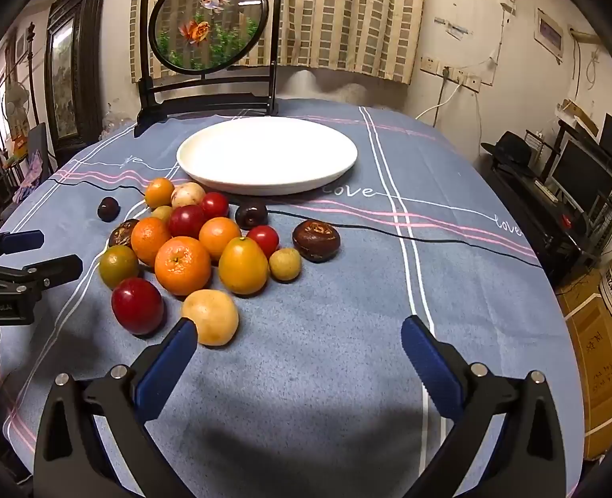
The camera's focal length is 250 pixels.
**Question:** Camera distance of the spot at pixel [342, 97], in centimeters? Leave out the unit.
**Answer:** 100.9

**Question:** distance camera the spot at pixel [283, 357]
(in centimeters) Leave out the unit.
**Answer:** 14.9

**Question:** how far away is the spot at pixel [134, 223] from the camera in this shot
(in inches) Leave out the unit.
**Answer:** 7.8

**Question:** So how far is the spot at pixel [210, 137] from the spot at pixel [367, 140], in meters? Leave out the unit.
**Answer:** 0.281

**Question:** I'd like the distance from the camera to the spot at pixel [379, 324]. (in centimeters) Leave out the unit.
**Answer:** 17.3

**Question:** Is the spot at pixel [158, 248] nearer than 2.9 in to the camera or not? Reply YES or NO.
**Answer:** NO.

